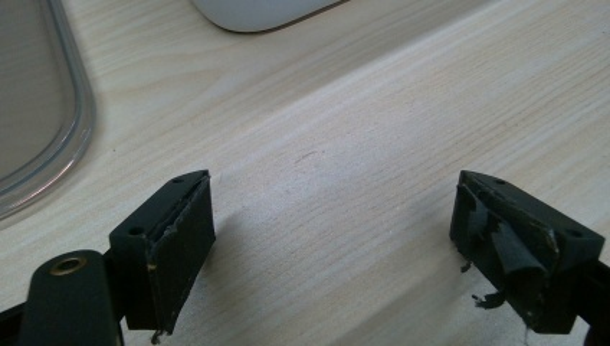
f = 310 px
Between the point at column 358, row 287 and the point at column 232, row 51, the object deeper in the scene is the point at column 232, row 51.
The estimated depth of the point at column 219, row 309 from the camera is 3.6 inches.
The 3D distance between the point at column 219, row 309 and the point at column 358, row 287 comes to 1.7 inches.
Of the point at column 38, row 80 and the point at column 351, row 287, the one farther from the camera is the point at column 38, row 80.
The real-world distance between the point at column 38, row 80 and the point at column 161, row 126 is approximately 2.6 inches.
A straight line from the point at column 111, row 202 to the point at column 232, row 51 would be 3.3 inches long.
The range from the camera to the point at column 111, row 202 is 4.3 inches.
